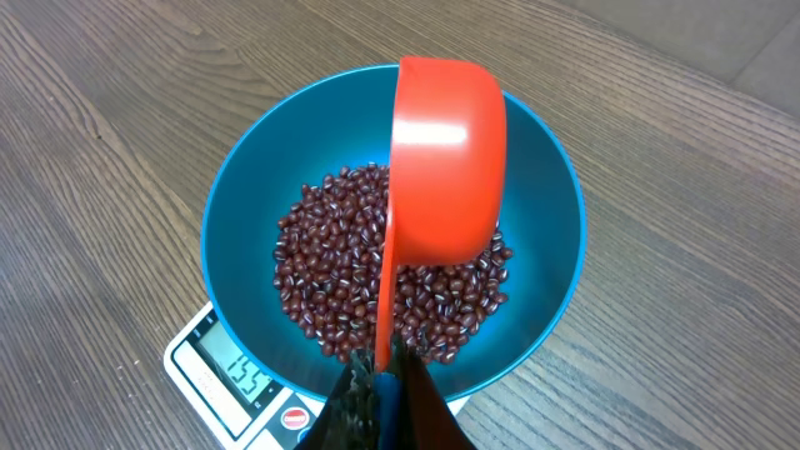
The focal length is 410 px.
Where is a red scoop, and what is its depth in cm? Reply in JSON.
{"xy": [444, 163], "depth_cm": 9.9}
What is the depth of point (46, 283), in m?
0.286
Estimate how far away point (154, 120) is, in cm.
34.8
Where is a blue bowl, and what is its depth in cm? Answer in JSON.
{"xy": [238, 213], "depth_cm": 20.1}
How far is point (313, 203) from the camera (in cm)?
23.5
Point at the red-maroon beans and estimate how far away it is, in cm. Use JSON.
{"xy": [338, 275], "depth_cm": 21.2}
